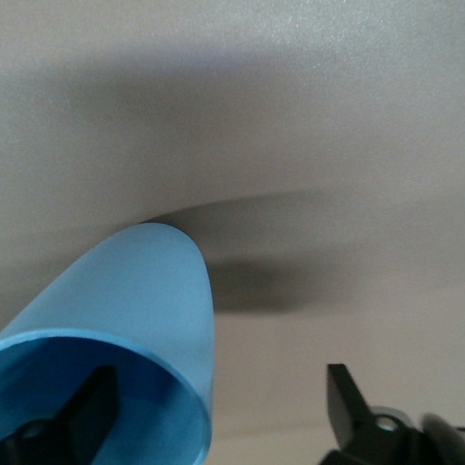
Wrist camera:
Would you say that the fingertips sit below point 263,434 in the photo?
No.
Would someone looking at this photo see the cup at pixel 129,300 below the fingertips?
No.
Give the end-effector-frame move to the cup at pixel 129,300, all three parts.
Shift 2.9 centimetres left, 4.1 centimetres up and 3.3 centimetres back.
